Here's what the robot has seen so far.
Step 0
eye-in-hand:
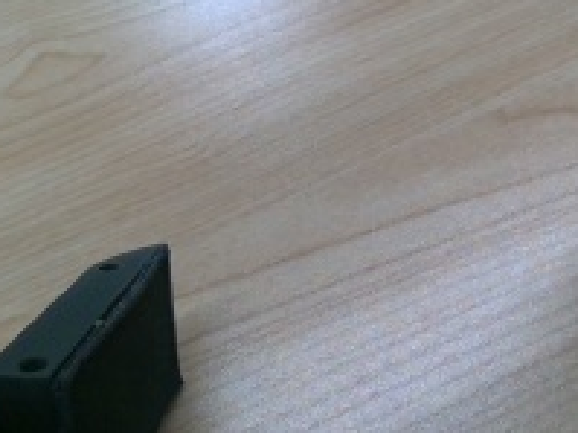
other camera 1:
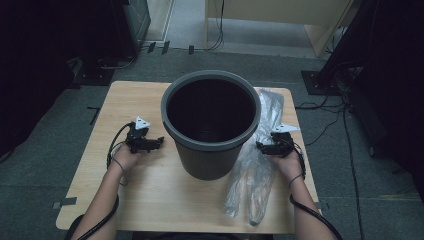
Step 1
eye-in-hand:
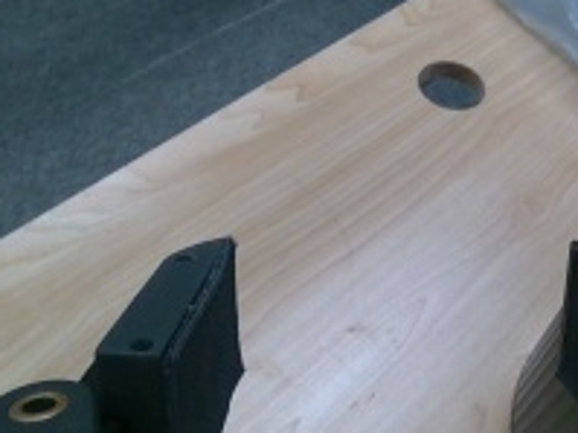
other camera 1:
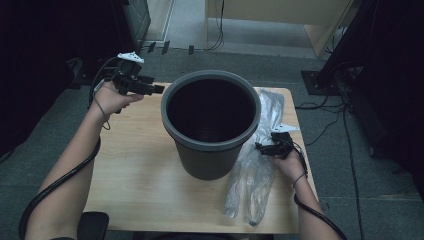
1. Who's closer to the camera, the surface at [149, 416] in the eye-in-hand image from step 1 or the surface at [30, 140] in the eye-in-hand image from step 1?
surface at [149, 416] in the eye-in-hand image from step 1
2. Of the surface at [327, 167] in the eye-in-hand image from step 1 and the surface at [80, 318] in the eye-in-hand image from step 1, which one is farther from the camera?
surface at [327, 167] in the eye-in-hand image from step 1
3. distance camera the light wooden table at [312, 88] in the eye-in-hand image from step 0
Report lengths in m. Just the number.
0.135
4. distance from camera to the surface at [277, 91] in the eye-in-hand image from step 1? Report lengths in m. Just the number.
0.444
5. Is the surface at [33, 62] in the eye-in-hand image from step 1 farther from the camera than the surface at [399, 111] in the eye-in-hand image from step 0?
yes
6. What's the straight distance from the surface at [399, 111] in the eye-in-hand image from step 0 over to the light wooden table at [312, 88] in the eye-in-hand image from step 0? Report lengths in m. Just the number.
0.019
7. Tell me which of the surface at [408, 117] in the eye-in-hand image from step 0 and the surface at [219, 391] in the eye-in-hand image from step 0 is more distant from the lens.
surface at [408, 117] in the eye-in-hand image from step 0
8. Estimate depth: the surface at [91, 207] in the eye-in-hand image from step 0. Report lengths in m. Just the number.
0.123
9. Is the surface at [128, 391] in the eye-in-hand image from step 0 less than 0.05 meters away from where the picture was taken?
no
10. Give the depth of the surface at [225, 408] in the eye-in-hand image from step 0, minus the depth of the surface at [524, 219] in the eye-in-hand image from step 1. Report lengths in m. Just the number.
-0.284
